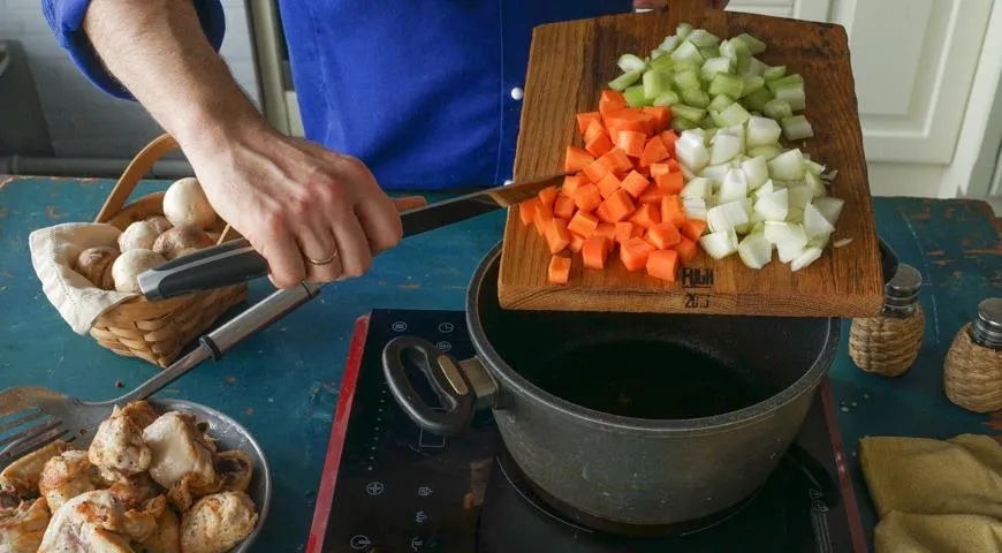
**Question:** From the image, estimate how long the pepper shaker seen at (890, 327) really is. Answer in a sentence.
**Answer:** Measured end to end, the pepper shaker seen at (890, 327) is approximately 8.3 centimeters.

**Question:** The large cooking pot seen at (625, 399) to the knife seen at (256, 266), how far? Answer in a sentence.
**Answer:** The vector from the large cooking pot seen at (625, 399) to the knife seen at (256, 266) has a length of 27.5 centimeters.

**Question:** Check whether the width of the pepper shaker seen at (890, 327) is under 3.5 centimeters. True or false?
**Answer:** False.

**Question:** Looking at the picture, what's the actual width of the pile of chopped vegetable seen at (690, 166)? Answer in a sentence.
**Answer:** The pile of chopped vegetable seen at (690, 166) is roughly 21.3 centimeters across.

